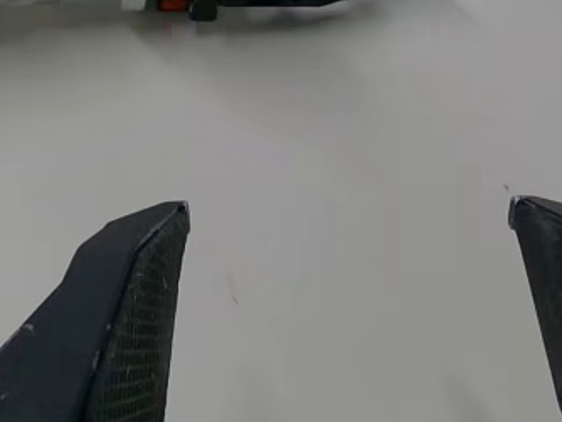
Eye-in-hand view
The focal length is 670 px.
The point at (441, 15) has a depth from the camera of 31.7 cm.
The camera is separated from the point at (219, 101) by 26.7 cm.
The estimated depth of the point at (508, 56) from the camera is 30.3 cm.
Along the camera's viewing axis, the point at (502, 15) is 32.1 cm out.
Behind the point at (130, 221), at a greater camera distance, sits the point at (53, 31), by 19.9 cm.
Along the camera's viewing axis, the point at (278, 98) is 27.1 cm out.
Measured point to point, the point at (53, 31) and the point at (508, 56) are 20.7 cm apart.
